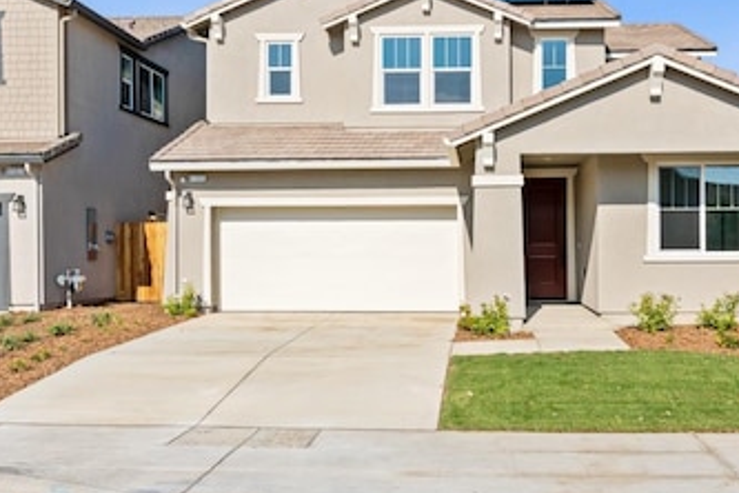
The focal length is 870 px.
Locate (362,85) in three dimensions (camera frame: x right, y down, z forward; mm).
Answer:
(-113, -3429, 18811)

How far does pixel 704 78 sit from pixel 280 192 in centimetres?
847

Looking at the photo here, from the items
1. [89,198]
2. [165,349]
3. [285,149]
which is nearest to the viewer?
[165,349]

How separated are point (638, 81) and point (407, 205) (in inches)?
215

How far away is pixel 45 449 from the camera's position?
331 inches

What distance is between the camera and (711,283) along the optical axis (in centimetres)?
1485

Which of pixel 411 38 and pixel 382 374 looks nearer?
pixel 382 374

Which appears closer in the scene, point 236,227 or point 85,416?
point 85,416

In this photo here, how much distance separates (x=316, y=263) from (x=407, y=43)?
5.09 m

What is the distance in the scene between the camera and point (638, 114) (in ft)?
46.5

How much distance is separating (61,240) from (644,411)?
1457 cm

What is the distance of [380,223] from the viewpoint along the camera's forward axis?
17967mm

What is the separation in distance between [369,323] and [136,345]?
167 inches

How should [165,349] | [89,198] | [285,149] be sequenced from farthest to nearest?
[89,198], [285,149], [165,349]

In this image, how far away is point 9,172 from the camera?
19115mm

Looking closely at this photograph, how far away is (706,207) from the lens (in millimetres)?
15008

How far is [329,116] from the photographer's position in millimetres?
19433

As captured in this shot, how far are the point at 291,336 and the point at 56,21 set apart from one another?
10168 mm

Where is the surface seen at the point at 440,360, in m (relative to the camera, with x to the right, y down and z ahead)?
(1.01, 1.60, 12.17)

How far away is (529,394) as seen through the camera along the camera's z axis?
9854 millimetres

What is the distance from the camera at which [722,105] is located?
1400 centimetres

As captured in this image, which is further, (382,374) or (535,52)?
(535,52)

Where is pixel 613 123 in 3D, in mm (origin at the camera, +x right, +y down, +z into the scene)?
(4051, -2045, 14206)
